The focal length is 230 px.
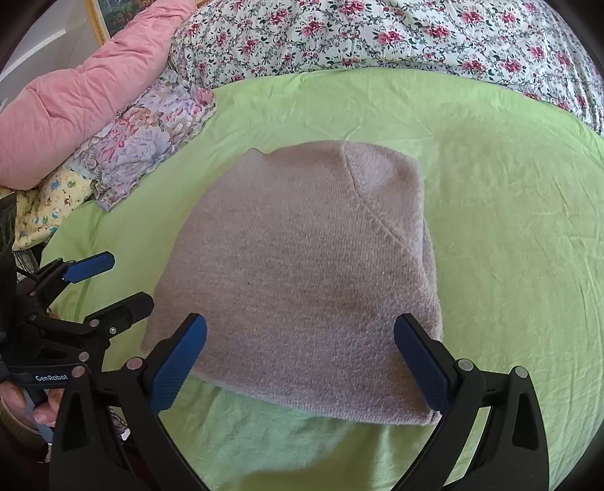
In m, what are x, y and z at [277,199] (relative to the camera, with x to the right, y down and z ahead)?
(-0.019, -0.044, 0.196)

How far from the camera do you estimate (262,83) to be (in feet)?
1.571

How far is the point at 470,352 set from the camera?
0.408 ft

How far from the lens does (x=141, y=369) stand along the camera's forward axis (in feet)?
0.197

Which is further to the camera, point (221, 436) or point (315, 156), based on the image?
point (315, 156)

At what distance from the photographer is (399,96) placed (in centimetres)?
35.8

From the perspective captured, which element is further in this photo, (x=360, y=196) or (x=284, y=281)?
(x=360, y=196)

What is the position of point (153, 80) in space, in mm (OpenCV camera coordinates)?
(-457, -530, 470)

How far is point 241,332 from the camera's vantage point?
14.5 cm

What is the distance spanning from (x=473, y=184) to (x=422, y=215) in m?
0.138

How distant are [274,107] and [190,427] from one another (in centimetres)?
58.1

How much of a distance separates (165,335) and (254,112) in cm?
51.0

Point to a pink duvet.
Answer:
[83,91]

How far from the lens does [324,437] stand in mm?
127

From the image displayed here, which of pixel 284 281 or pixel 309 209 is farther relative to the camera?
pixel 309 209

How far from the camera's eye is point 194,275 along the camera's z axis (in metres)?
0.174

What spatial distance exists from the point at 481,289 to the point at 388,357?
109 millimetres

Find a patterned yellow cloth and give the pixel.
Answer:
(48,203)

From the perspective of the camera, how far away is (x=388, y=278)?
0.139 m

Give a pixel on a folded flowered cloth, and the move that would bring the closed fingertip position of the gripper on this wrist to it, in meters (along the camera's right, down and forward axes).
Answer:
(147, 135), offset (-0.411, -0.346, 0.344)
